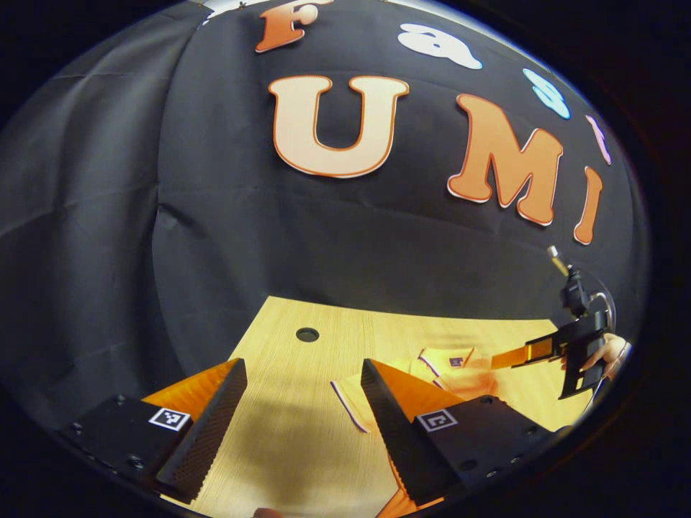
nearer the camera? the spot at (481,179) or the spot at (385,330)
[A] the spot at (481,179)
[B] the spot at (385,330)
[A]
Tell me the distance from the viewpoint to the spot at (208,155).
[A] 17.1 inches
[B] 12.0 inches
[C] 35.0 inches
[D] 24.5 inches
[A]
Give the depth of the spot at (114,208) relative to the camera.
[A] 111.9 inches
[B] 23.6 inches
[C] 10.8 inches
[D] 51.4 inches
[C]
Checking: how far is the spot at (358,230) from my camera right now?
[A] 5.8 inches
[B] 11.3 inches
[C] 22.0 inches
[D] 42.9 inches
[C]
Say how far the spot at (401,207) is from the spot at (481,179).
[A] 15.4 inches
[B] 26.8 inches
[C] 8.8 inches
[C]
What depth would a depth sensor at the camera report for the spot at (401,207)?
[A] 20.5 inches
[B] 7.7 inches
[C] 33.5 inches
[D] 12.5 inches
[A]
